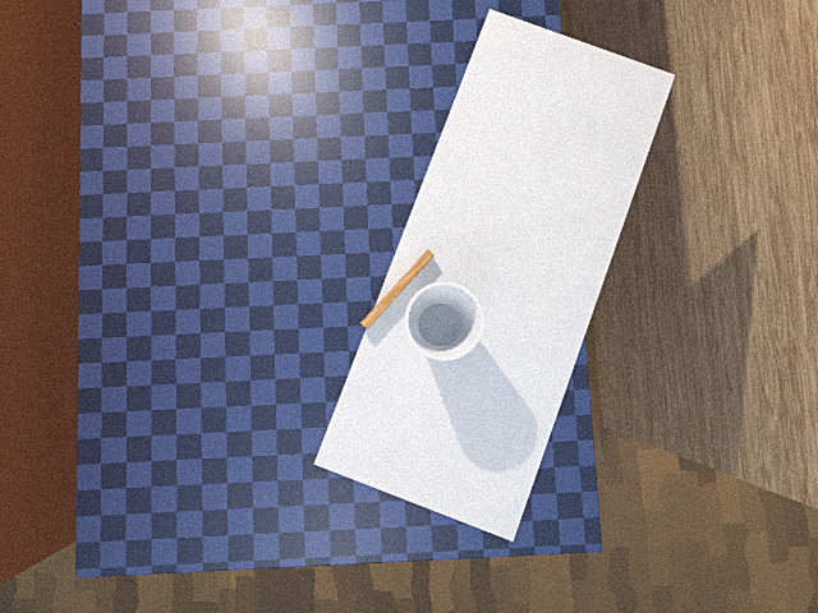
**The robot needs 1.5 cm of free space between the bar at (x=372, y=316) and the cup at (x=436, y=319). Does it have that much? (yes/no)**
yes

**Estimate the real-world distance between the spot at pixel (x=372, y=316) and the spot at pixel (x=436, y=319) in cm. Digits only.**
7.3

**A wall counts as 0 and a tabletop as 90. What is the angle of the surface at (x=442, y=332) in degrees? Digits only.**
90

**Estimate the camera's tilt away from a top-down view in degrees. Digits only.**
5

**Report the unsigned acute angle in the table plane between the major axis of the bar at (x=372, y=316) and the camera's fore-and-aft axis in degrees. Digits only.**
42

